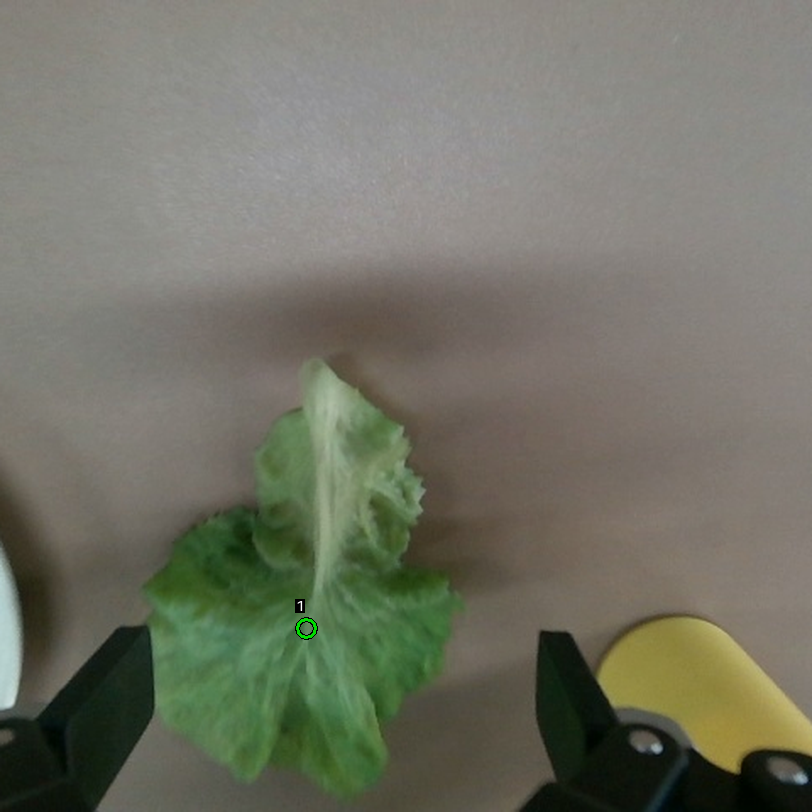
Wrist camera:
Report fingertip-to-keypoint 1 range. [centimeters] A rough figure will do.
The gap from the gripper tips to keypoint 1 is around 8 centimetres.
